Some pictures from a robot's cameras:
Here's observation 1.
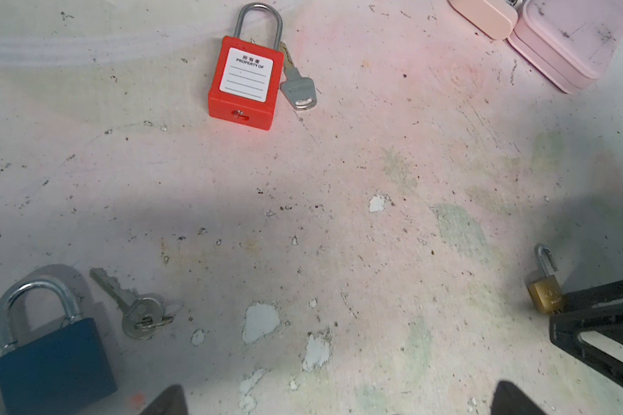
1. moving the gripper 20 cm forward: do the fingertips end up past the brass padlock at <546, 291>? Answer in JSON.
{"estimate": true}
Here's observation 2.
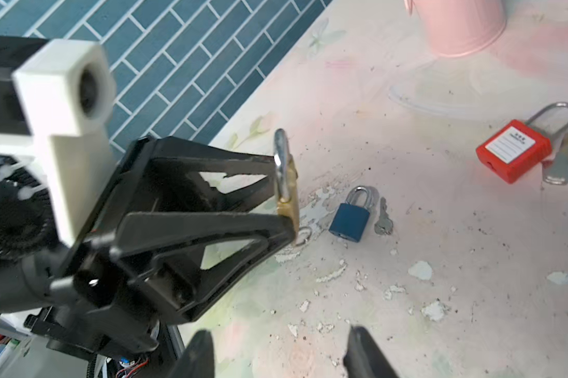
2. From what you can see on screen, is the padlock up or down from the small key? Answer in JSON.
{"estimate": "up"}
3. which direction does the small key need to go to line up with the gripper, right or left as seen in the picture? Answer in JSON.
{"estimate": "left"}
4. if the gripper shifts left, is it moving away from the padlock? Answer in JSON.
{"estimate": true}
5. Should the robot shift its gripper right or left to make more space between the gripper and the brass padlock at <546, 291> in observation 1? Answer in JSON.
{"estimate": "left"}
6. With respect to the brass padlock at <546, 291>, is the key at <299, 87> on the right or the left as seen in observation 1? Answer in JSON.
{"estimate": "left"}
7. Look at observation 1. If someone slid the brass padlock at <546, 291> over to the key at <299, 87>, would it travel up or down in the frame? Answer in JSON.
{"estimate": "up"}
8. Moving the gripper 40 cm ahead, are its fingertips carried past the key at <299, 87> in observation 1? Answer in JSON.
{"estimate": true}
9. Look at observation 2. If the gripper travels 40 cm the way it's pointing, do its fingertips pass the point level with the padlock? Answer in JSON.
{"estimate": true}
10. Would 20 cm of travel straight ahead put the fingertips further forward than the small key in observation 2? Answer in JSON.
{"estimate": false}
